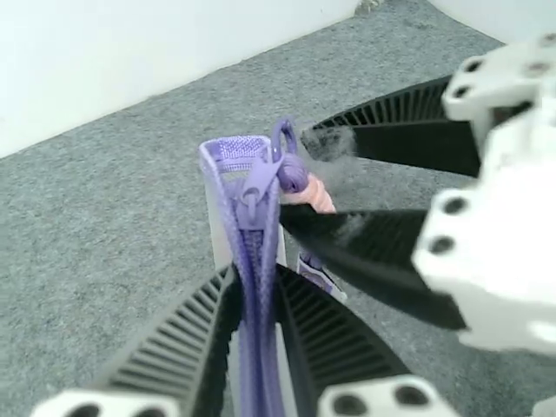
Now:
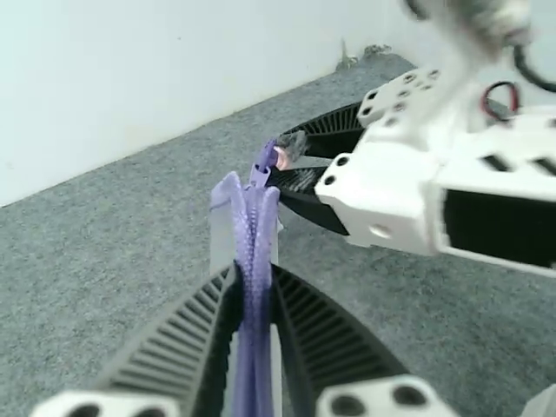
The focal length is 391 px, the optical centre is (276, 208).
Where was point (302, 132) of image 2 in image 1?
moved
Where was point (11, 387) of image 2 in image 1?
[12, 349]
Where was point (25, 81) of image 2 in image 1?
[14, 23]
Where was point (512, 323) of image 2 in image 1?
hidden
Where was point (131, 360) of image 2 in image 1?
on the gripper
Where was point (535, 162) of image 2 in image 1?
out of view
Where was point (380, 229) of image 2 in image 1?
moved
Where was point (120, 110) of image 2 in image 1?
[118, 56]
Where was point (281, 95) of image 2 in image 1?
[293, 41]
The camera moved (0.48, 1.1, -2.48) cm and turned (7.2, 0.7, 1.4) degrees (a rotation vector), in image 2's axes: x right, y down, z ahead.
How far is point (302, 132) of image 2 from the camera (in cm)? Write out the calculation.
Match in image 1: it moved, so can't triangulate
Estimated depth ≈ 23.2 cm
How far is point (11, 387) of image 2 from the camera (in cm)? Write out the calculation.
Match in image 1: (12, 349)
Lens distortion: small
With the camera's turn undone = (12, 349) rotated by (-7.2, -0.7, -1.4) degrees = (-6, 416)
Disparity in y = 416 - 387 = 29 px
Pixels from centre = 416 - 208 = 208 px
Depth = (focal length × move down - pixels from centre × move ahead) / disparity = (391 × 1.1 - 208 × (-2.48)) / 29 = (430.1 - (-515.84)) / 29 = 945.94 / 29 = 32.6 cm
